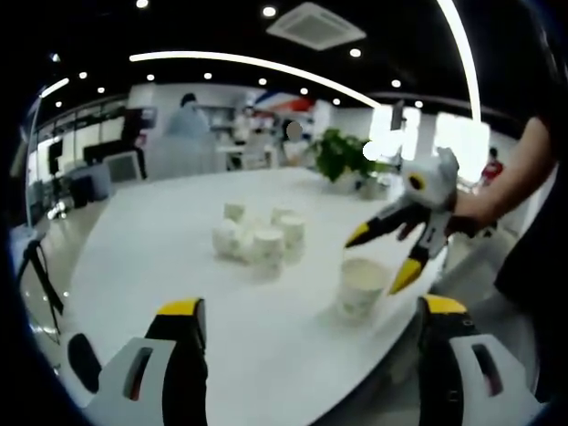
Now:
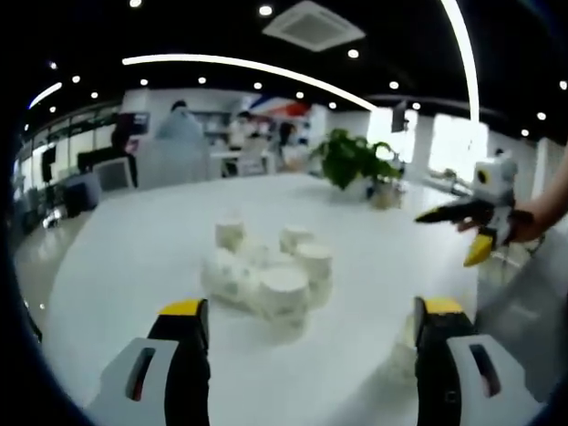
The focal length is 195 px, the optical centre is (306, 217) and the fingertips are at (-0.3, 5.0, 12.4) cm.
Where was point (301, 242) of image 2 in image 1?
[284, 215]
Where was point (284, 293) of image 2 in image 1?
[267, 242]
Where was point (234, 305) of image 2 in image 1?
[234, 258]
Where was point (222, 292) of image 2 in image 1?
[227, 248]
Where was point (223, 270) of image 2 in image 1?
[229, 233]
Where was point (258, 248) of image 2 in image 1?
[254, 220]
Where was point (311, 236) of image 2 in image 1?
[294, 212]
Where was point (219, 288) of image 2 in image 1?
[225, 245]
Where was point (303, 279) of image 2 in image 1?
[280, 234]
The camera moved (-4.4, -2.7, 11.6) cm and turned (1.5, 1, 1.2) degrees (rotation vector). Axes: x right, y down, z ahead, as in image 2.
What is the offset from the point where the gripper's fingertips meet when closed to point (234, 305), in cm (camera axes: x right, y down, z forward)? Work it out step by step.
In image 1: (234, 258)
Lens distortion: too large to triangulate
Estimated depth ≈ 24.7 cm
Right of the camera ≈ -10.4 cm
Down from the camera ≈ 12.7 cm
From the fingertips = (right, down, depth) − fingertips = (-10.4, 12.7, 24.7) − (-0.3, 5.0, 12.4) = (-10.1, 7.7, 12.3) cm
Between the fingers? no
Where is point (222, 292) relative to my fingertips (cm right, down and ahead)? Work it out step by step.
In image 1: (227, 248)
Lens distortion: too large to triangulate
Estimated depth ≈ 22.8 cm
Right of the camera ≈ -11.3 cm
Down from the camera ≈ 10.0 cm
From the fingertips = (right, down, depth) − fingertips = (-11.3, 10.0, 22.8) − (-0.3, 5.0, 12.4) = (-11.0, 5.0, 10.4) cm
Between the fingers? no
